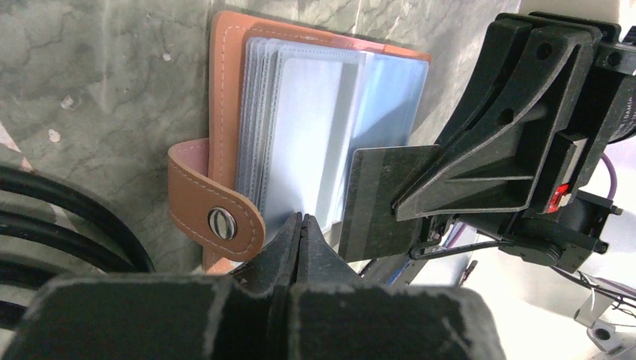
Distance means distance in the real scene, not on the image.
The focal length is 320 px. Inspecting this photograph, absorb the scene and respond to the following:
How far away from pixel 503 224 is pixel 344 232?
27.2 centimetres

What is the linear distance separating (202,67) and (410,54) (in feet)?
0.45

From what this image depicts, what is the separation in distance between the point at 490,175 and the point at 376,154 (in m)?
0.07

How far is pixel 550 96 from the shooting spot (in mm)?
160

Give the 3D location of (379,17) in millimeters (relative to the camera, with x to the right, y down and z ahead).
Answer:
(32, -85, 166)

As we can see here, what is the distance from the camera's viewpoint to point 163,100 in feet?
0.33

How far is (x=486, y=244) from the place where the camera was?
380mm

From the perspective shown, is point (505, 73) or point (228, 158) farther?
point (505, 73)

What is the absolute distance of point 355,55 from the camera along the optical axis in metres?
0.14

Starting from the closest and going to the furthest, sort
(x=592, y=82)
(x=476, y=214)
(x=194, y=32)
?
(x=194, y=32), (x=592, y=82), (x=476, y=214)

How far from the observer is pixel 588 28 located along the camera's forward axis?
0.14m

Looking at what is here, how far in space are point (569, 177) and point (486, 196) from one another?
0.04 m

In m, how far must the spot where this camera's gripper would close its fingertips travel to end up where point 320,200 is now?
0.02

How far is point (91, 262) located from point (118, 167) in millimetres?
29

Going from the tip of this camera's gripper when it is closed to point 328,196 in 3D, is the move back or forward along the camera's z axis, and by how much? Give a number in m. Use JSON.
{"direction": "forward", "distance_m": 0.020}

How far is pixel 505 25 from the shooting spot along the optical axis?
0.556 ft

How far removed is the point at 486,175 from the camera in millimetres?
188

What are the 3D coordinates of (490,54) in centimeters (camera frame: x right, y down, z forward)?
(9.6, -7.1, 17.9)

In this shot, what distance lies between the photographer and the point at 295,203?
5.80 inches

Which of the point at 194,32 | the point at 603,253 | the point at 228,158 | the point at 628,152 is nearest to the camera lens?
the point at 194,32

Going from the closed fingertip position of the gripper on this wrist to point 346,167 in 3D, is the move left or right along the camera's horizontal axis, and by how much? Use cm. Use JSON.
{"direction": "right", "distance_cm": 2.2}

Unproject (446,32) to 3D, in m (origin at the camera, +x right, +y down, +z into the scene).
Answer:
(0.094, -0.108, 0.233)

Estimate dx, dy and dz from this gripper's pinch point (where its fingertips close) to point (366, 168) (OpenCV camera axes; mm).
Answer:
(33, -25, 30)

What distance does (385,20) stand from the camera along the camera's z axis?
6.70 inches

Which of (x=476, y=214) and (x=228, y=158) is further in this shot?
(x=476, y=214)

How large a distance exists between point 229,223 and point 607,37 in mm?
184

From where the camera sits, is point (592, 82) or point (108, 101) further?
point (592, 82)
